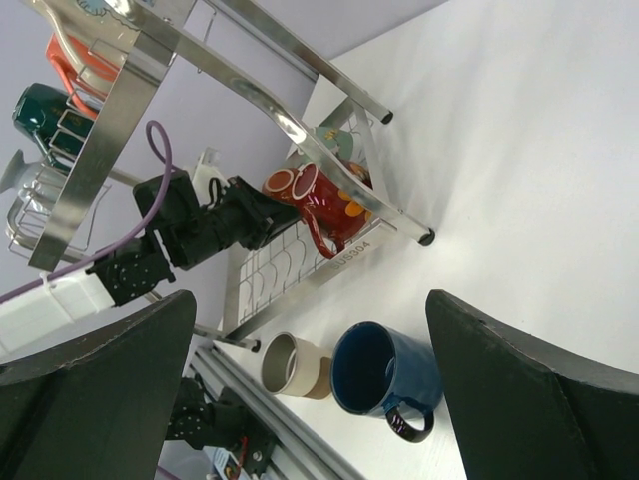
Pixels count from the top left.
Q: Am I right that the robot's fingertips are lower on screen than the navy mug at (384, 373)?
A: no
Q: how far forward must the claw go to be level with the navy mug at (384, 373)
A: 9.3 centimeters
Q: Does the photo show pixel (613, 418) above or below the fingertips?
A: below
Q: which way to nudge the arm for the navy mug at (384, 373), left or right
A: right
